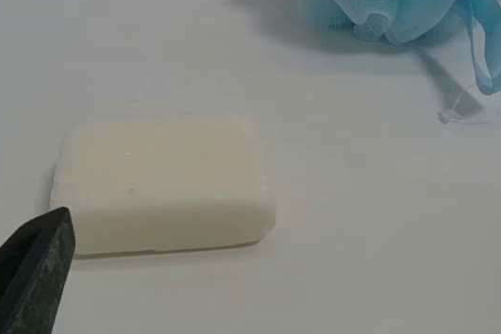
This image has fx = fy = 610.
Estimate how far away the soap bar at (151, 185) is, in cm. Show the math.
Physical size ~ 8.3 cm
Edge pixels: (49, 194), (267, 176)
Apparent size = sqrt((267 - 49)**2 + (194 - 176)**2) = 219 px
Distance from the camera = focal length * physical size / apparent size = 610 * 8.3 / 219 = 23.1 cm
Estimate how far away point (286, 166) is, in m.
0.280
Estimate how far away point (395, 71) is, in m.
0.339
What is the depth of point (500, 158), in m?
0.281
